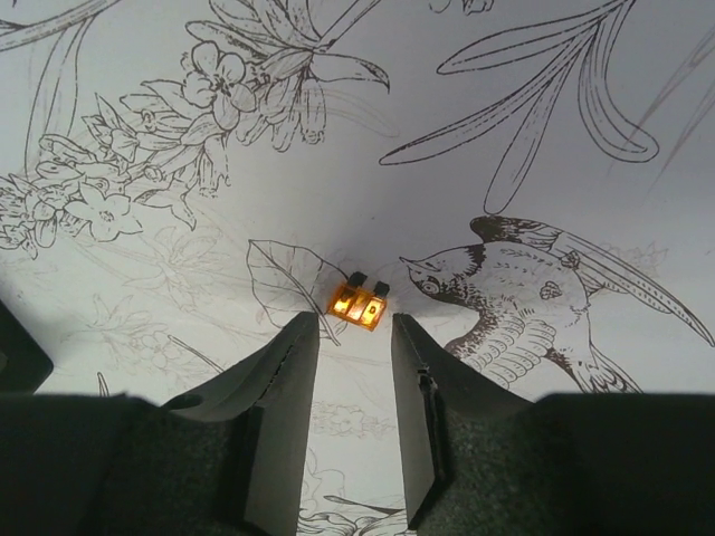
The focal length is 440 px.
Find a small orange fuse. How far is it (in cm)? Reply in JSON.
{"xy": [359, 306], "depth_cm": 15.2}
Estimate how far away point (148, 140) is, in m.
0.127
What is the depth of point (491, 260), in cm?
14.6
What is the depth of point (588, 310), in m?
0.156
